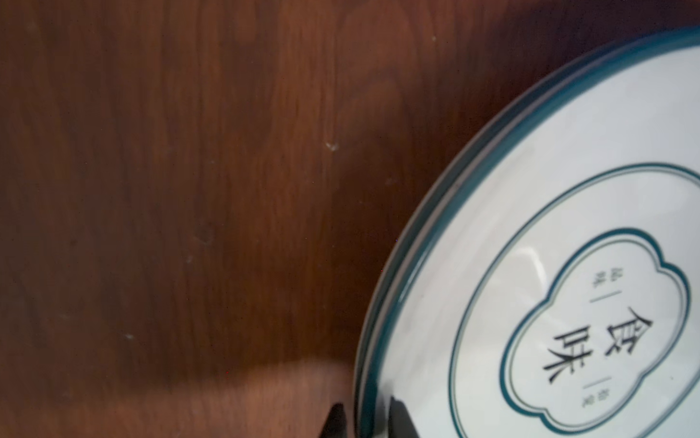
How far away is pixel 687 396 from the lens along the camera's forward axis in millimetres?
136

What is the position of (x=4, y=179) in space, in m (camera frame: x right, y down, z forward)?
(-0.085, -0.009, 0.085)

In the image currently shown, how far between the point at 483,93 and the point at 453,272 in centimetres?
5.3

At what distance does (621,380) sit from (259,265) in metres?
0.157

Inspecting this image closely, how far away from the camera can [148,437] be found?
109 mm

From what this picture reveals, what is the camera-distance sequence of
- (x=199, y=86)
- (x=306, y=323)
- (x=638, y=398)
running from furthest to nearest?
(x=638, y=398) > (x=306, y=323) > (x=199, y=86)

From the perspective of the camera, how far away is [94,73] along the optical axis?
0.083m

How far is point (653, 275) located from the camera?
11.8cm

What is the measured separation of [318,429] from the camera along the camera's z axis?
120 millimetres

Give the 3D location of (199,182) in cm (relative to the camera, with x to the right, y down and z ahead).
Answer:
(-4.1, -0.9, 9.3)

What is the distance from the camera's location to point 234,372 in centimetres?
10.8

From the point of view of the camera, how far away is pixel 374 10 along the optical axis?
9.0cm

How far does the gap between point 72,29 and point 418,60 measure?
8.5 cm

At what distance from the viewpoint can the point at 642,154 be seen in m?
0.097

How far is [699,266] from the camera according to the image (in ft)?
0.393

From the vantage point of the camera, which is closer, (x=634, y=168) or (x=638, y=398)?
(x=634, y=168)

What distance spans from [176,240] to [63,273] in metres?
0.030

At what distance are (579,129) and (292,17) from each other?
0.082 meters

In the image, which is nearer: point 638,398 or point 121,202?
point 121,202

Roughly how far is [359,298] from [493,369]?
0.056 m

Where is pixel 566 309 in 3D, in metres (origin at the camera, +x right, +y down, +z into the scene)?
(0.081, 0.031, 0.114)

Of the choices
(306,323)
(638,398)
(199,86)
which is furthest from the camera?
(638,398)

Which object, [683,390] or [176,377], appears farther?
[683,390]
